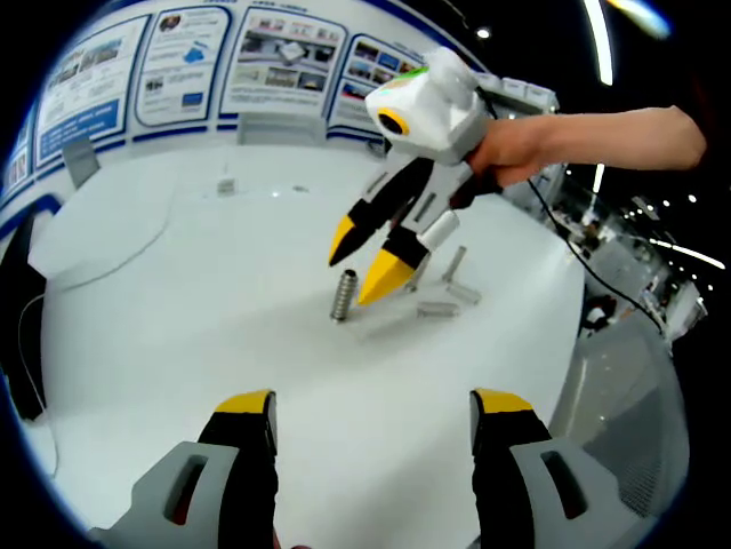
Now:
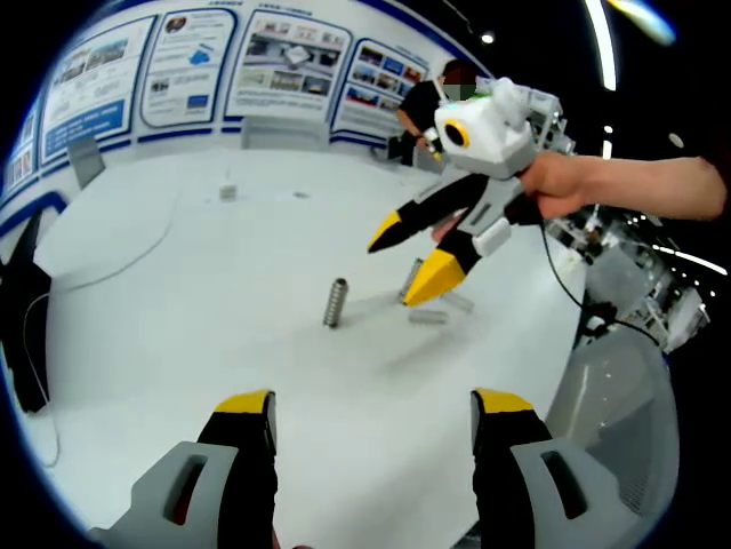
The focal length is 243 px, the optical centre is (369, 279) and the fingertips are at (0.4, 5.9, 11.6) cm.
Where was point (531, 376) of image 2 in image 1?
[536, 369]
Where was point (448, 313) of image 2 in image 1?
[458, 305]
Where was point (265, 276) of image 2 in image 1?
[266, 271]
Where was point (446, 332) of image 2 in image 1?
[454, 324]
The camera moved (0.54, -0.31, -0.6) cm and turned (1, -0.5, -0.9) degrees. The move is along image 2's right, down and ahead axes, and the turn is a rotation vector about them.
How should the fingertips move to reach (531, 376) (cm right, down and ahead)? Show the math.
Same point in image 1: (536, 369)
Lens distortion: too large to triangulate
Depth ≈ 25.4 cm
Right of the camera ≈ 21.8 cm
Down from the camera ≈ 13.0 cm
From the fingertips = (right, down, depth) - fingertips = (21.8, 13.0, 25.4) - (0.4, 5.9, 11.6) = (21.4, 7.1, 13.8) cm
Between the fingers? no
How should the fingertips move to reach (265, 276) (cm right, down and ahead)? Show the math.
Same point in image 1: (266, 271)
Lens distortion: small
Corrected for the turn = (266, 271) rotated by (-1, 0.5, 0.9) degrees = (269, 274)
Disparity in x = 269 - 265 = 4 px, too small to triangulate
Depth ≈ 27.4 cm
Right of the camera ≈ -12.6 cm
Down from the camera ≈ -0.4 cm
From the fingertips = (right, down, depth) - fingertips = (-12.6, -0.4, 27.4) - (0.4, 5.9, 11.6) = (-13.0, -6.3, 15.8) cm
Between the fingers? no
